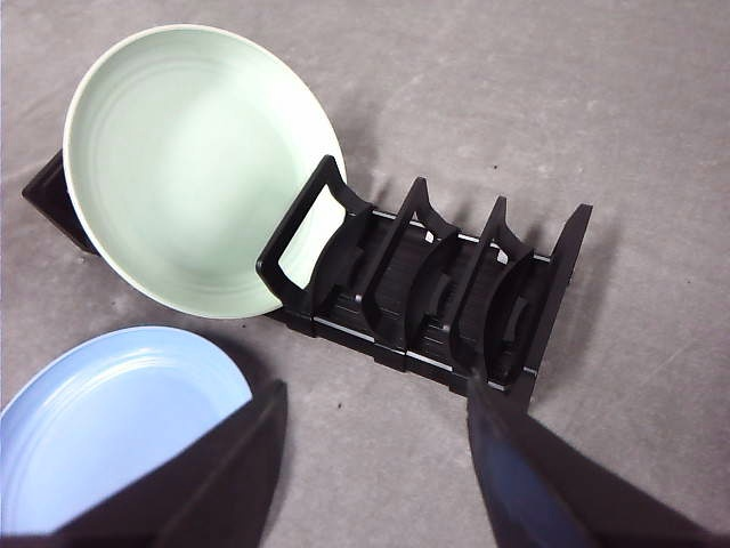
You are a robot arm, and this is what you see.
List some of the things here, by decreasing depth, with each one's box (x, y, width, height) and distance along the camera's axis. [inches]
1. blue plate: [0, 327, 251, 207]; 14.7 in
2. light green plate: [64, 25, 280, 292]; 14.2 in
3. black dish rack: [23, 152, 569, 256]; 13.9 in

